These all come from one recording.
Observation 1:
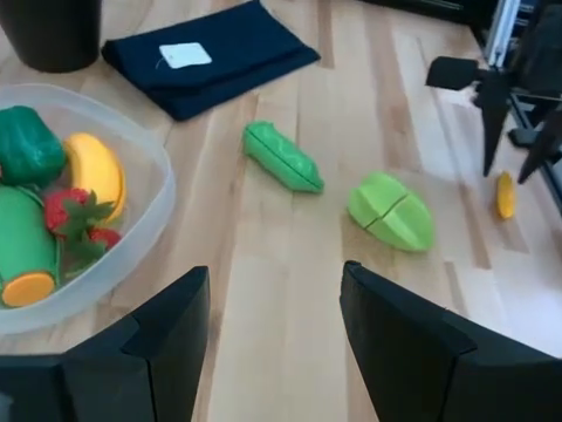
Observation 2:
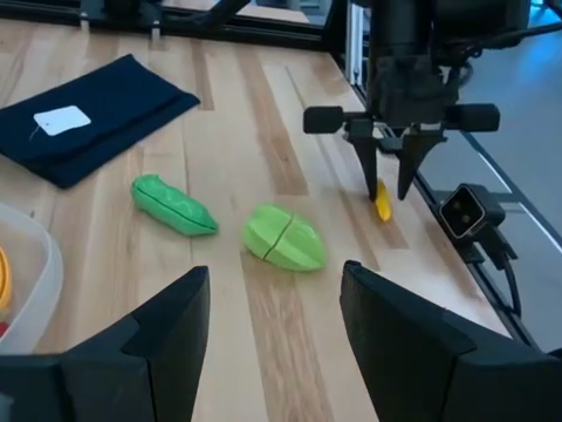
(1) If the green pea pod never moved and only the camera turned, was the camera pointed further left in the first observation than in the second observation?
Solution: yes
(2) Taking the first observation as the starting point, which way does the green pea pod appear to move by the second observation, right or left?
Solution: left
